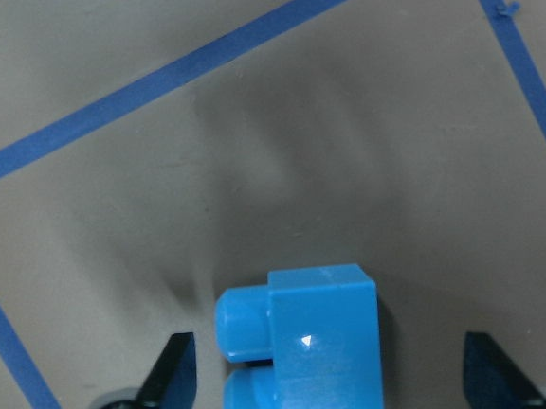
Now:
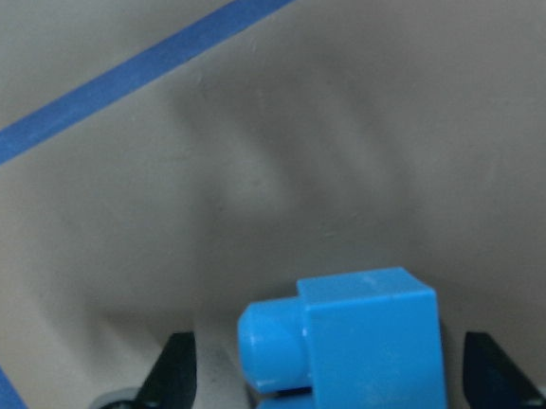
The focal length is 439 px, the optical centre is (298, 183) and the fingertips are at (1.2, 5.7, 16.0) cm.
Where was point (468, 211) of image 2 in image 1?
[415, 219]
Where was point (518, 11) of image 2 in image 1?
[466, 51]
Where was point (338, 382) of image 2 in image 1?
[292, 355]
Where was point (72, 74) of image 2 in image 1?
[106, 83]
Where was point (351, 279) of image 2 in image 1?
[312, 272]
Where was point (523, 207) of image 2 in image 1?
[462, 218]
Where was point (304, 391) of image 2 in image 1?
[267, 363]
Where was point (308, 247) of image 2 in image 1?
[280, 243]
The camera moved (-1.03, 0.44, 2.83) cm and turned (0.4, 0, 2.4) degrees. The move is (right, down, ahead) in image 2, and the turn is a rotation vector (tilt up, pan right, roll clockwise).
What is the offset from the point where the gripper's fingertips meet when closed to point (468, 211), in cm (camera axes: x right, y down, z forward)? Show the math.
In image 1: (415, 219)
Lens distortion: small
Corrected for the turn = (415, 219) rotated by (-0.4, 0, -2.4) degrees = (417, 217)
Parallax in x = 417 - 468 = -51 px
Pixels from centre = 417 - 298 = 119 px
Depth = (focal length * move right - pixels from centre * move ahead) / parallax = (439 * (-1.03) - 119 * 2.83) / (-51) = (-452.17 - 336.77) / (-51) = -788.94 / (-51) = 15.5 cm
Right of the camera = (x - centre x) * depth / focal length = (468 - 298) * 15.5 / 439 = 6.0 cm
Down from the camera = (y - centre y) * depth / focal length = (211 - 183) * 15.5 / 439 = 1.0 cm
From the fingertips = (right, down, depth) - fingertips = (6.0, 1.0, 15.5) - (1.2, 5.7, 16.0) = (4.8, -4.7, -0.5) cm
Would the fingertips close on that exact spot? no
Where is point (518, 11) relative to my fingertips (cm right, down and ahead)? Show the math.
In image 1: (466, 51)
Lens distortion: small
Corrected for the turn = (466, 51) rotated by (-0.4, 0, -2.4) degrees = (460, 47)
Parallax in x = 460 - 518 = -58 px
Pixels from centre = 460 - 298 = 162 px
Depth = (focal length * move right - pixels from centre * move ahead) / parallax = (439 * (-1.03) - 162 * 2.83) / (-58) = (-452.17 - 458.46) / (-58) = -910.63 / (-58) = 15.7 cm
Right of the camera = (x - centre x) * depth / focal length = (518 - 298) * 15.7 / 439 = 7.9 cm
Down from the camera = (y - centre y) * depth / focal length = (11 - 183) * 15.7 / 439 = -6.2 cm
From the fingertips = (right, down, depth) - fingertips = (7.9, -6.2, 15.7) - (1.2, 5.7, 16.0) = (6.7, -11.9, -0.3) cm
Would the fingertips close on that exact spot? no
